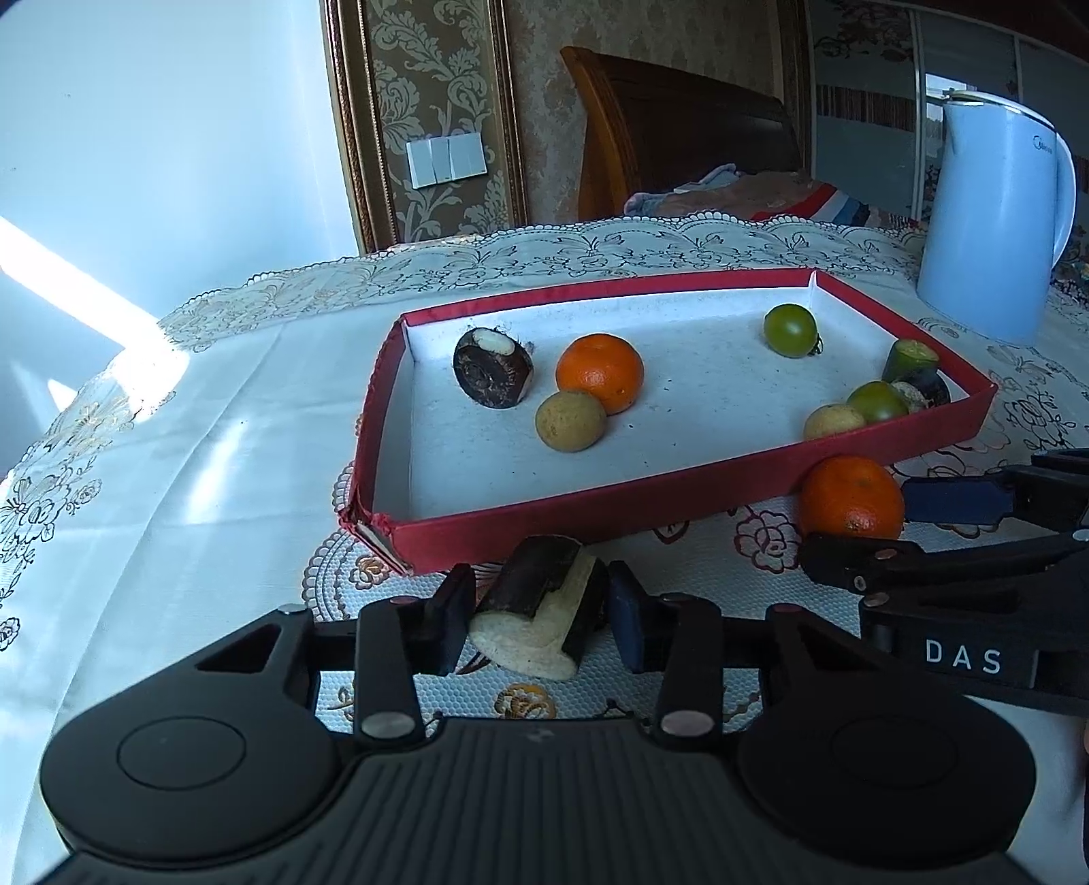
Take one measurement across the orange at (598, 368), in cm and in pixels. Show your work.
Physical size ≈ 4.1 cm
Opposite edges: (565, 351), (640, 389)
Apparent size = sqrt((640 - 565)^2 + (389 - 351)^2) = 84 px
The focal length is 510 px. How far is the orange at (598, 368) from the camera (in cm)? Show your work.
Distance from the camera = focal length * physical size / apparent size = 510 * 4.1 / 84 = 24.9 cm
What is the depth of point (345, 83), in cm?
61.5
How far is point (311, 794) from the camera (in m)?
0.044
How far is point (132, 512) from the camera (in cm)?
22.1
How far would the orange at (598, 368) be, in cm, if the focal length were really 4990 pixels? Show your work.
Distance from the camera = focal length * physical size / apparent size = 4990 * 4.1 / 84 = 243.6 cm
